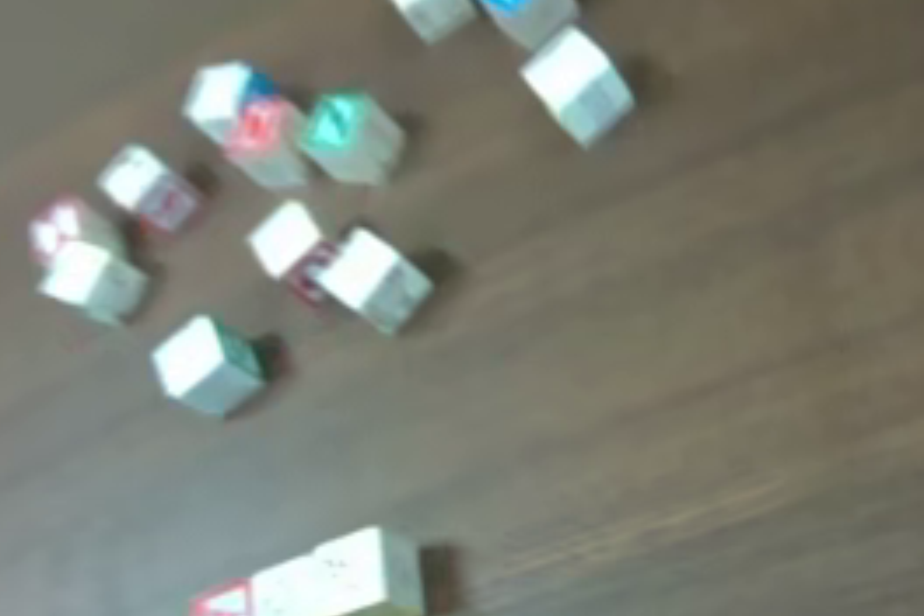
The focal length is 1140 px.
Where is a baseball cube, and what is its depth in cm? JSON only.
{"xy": [208, 358], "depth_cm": 50.2}
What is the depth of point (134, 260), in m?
0.599
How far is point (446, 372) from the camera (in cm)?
48.2
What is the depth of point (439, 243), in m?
0.512
